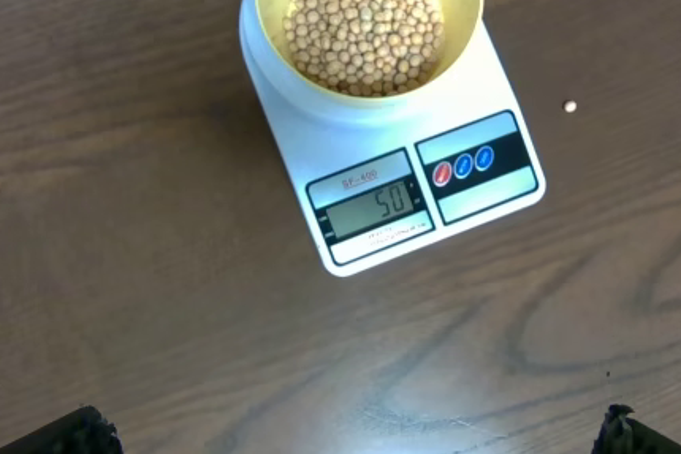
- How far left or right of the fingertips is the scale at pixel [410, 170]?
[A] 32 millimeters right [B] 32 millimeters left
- A
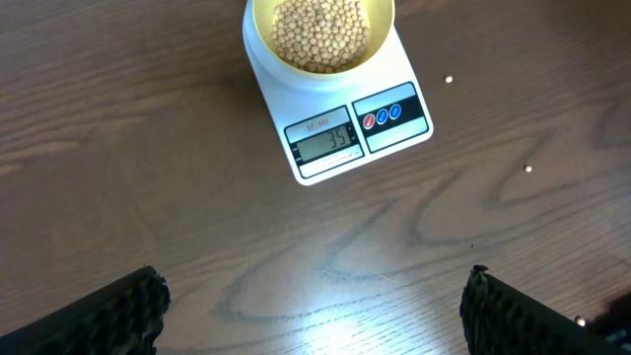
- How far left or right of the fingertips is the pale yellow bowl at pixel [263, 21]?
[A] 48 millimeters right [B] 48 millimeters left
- B
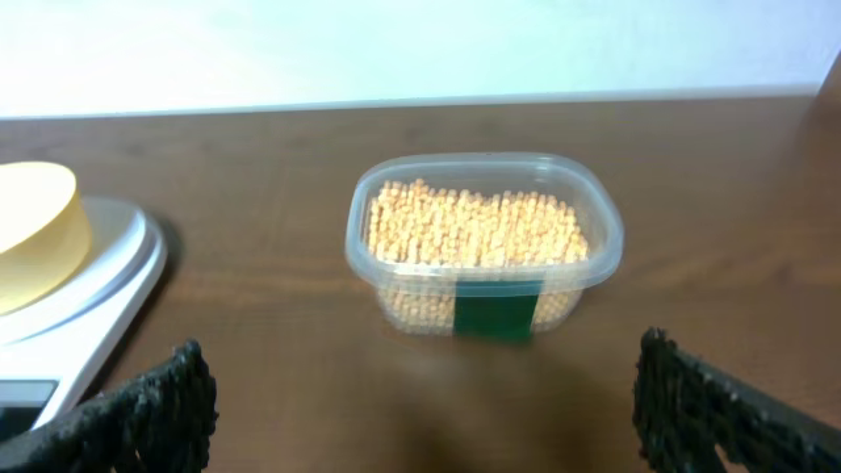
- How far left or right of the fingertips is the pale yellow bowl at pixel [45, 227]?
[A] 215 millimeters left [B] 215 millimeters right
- A
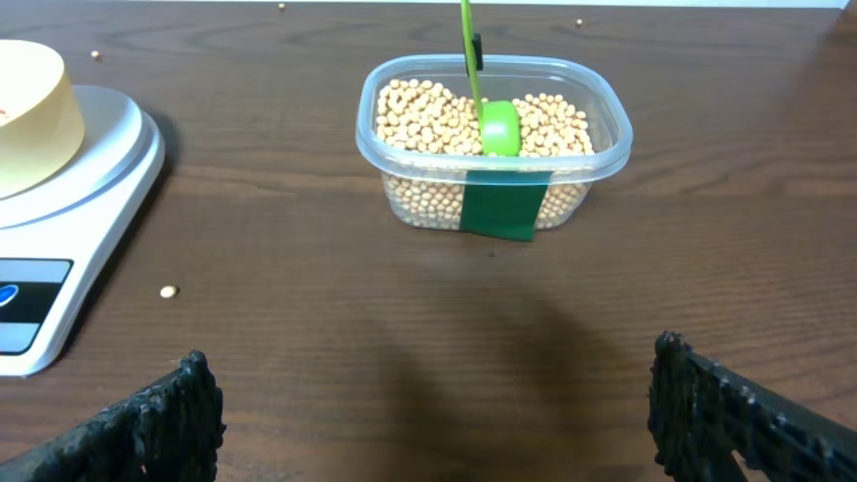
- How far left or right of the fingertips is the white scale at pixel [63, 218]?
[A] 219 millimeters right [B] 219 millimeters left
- B
